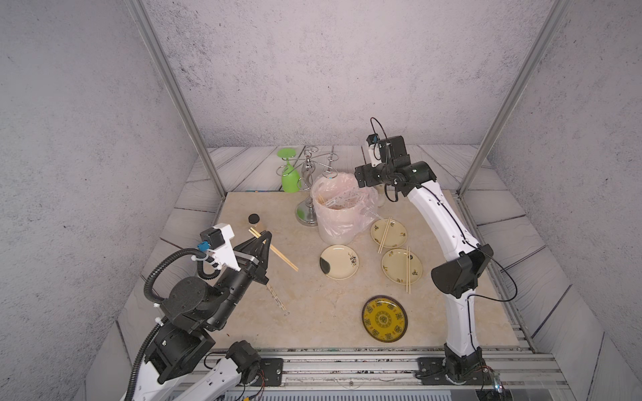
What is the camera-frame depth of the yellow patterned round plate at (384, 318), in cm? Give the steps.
Edges: (369, 333), (400, 302)
Physical span ≈ 14.8 cm
Apparent span = √((400 - 369)² + (333 - 302)²) = 44 px
Focal length ≈ 250 px
Depth = focal length · physical span / apparent span = 250 · 14.8 / 44 = 84.1 cm
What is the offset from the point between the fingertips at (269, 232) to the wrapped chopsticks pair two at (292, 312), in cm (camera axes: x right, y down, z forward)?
0.7, 30.2, 30.9
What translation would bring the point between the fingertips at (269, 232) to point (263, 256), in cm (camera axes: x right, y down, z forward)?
-0.6, 4.9, -2.1
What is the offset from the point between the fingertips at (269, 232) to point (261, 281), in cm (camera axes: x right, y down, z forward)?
0.1, 9.0, -6.3
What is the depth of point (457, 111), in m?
0.97
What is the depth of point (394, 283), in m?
0.92
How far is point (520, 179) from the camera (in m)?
0.90
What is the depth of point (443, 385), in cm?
71.8
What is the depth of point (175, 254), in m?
0.37
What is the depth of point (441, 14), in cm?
74.0
